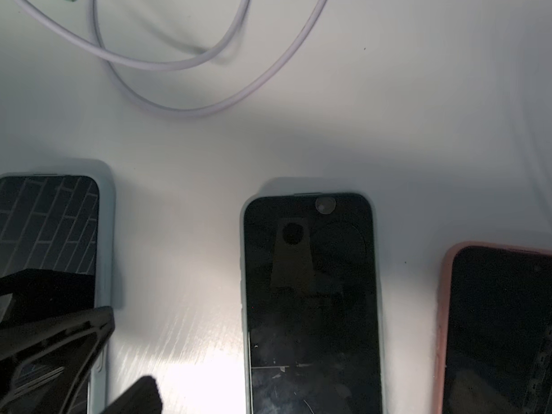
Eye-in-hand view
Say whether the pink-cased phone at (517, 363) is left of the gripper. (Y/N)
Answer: N.
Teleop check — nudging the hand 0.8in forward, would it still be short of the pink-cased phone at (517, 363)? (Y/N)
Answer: Y.
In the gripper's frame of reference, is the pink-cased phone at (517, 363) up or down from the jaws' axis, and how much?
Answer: 1.9in down.
